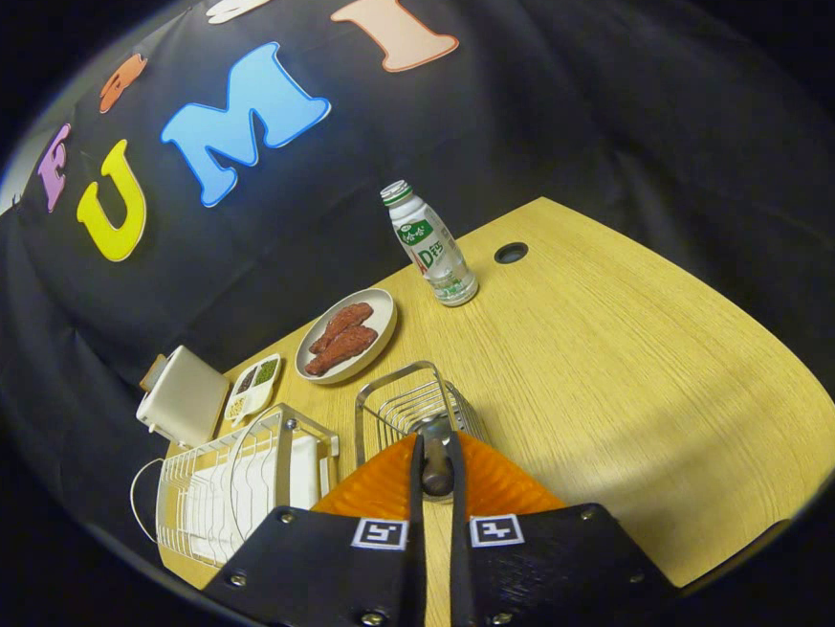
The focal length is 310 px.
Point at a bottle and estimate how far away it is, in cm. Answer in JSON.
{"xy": [430, 244], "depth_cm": 35.6}
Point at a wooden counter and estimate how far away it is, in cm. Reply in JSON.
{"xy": [632, 366], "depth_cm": 21.9}
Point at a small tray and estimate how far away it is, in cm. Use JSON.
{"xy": [252, 385], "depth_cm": 51.1}
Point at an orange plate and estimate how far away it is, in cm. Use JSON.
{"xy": [487, 482], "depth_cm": 9.6}
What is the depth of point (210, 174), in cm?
44.5
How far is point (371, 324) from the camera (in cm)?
48.9
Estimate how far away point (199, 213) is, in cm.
48.1
